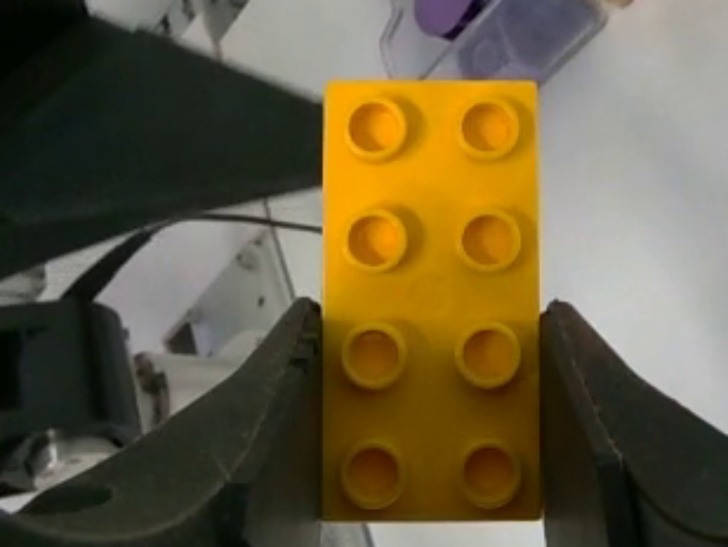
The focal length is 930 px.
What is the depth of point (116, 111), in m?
0.183
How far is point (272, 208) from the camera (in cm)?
55.8
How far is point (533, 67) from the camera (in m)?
0.418
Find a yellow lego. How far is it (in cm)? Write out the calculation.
Location: (432, 199)
Edges: (432, 83), (432, 519)
Apparent size = 519 − 83 = 436 px
Physical size ≈ 6.2 cm
Distance from the camera = focal length × physical size / apparent size = 930 × 6.2 / 436 = 13.2 cm
